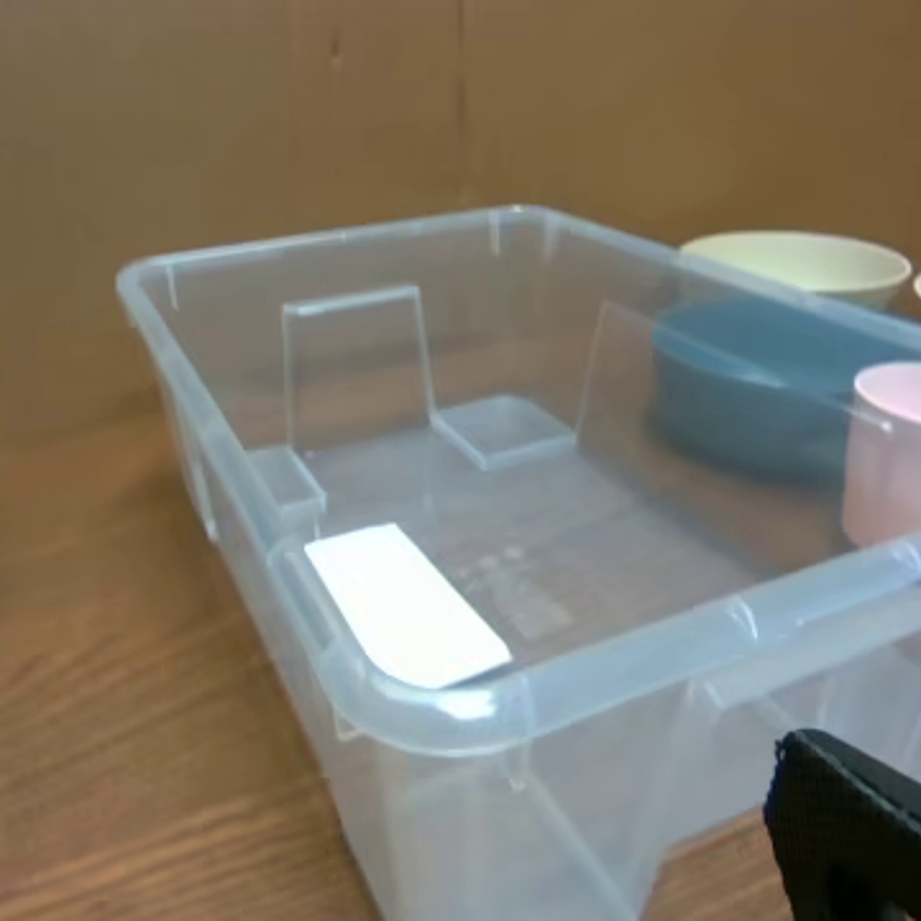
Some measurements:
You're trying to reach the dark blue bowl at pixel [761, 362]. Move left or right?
right
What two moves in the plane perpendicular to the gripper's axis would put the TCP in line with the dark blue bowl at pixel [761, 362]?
183 mm right; 56 mm down
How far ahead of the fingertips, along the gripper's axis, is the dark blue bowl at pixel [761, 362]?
299 mm
